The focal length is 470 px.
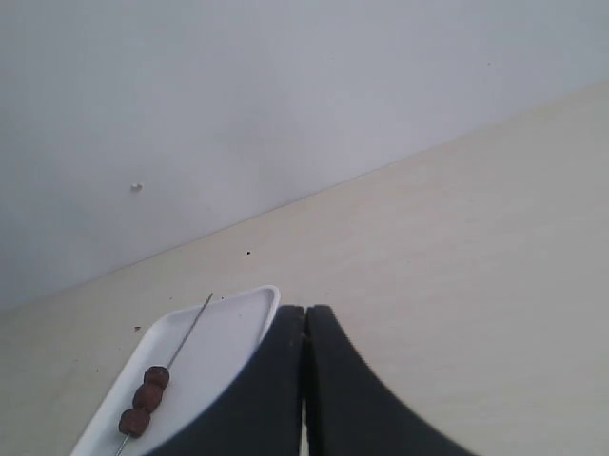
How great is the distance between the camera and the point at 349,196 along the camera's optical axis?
662 mm

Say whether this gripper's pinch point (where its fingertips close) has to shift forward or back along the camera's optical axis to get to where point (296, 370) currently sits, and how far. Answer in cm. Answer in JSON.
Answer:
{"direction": "back", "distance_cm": 3.4}

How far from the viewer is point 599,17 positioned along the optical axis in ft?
1.86

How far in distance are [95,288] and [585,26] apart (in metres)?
0.82

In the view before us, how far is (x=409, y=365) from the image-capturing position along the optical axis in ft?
1.20

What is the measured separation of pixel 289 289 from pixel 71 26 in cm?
44.8

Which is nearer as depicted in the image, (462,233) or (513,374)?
(513,374)

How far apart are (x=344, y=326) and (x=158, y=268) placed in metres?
0.42

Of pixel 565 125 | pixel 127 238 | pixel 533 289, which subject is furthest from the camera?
pixel 127 238

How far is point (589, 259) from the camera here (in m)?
0.37

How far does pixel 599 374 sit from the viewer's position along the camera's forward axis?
0.29 metres

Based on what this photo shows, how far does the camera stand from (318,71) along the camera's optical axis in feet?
2.05

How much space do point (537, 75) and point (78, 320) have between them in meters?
0.75

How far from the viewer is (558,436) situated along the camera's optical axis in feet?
0.90

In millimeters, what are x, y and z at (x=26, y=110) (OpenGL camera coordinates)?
(-403, 146, -689)

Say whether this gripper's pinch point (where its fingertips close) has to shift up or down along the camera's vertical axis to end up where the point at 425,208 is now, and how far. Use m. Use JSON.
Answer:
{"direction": "up", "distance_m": 0.034}

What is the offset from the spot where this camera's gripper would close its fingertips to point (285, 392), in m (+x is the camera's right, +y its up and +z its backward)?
(-0.002, 0.002, 0.043)

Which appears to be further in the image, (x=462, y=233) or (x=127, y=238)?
(x=127, y=238)

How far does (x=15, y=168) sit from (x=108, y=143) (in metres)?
0.17

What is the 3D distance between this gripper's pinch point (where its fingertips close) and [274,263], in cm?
48.0

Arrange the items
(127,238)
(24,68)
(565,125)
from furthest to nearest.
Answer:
(127,238) → (24,68) → (565,125)

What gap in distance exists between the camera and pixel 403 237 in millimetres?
512

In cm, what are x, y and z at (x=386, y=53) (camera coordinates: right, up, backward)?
(10.8, 20.3, -60.8)

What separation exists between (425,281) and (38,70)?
588 mm

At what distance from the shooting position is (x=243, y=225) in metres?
0.75

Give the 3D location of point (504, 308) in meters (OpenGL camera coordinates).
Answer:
(0.157, -0.077, -0.369)
